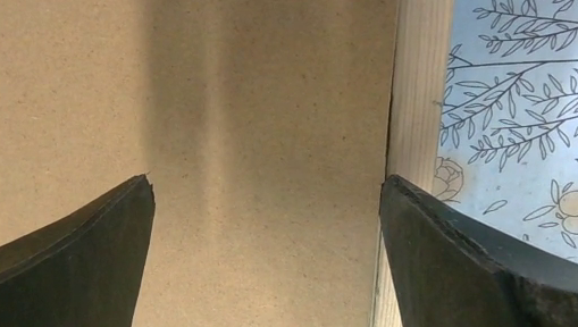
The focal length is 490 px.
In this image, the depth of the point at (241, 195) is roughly 175 millimetres.
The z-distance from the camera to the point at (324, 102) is 153 millimetres.
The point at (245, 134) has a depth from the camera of 165 millimetres.
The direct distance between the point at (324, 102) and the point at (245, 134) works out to 30 millimetres.
